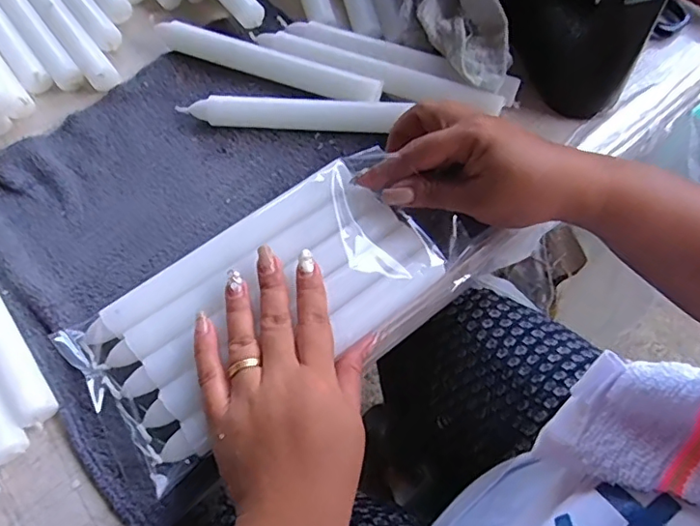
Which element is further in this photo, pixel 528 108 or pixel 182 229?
pixel 528 108

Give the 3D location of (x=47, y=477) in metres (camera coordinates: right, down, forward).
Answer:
(-0.174, 0.123, 0.311)

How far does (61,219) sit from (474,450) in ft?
1.24

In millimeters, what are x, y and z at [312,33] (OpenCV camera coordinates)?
(-31, -186, 441)

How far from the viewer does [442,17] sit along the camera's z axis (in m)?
0.42

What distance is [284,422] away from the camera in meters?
0.28

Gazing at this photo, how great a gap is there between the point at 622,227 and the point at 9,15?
508mm

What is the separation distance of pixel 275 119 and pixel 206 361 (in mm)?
198

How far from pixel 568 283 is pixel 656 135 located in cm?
30.4

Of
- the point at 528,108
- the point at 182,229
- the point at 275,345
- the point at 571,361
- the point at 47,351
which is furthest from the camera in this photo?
the point at 571,361

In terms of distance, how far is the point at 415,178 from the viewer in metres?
0.34

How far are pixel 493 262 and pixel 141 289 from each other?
0.24m

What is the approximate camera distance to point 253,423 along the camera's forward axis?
279 mm

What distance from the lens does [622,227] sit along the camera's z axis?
321 millimetres

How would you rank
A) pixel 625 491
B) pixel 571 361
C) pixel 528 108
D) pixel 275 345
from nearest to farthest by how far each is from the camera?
pixel 625 491 → pixel 275 345 → pixel 528 108 → pixel 571 361

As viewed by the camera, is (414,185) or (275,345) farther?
(414,185)

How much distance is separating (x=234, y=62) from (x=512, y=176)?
252 millimetres

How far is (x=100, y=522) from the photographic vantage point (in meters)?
0.30

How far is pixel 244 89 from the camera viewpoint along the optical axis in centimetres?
43.4

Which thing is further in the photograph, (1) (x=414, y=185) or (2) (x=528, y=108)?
(2) (x=528, y=108)

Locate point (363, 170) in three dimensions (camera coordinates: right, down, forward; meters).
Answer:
(0.009, -0.061, 0.357)

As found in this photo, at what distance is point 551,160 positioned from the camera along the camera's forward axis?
12.57 inches

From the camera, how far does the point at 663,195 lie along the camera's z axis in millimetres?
315
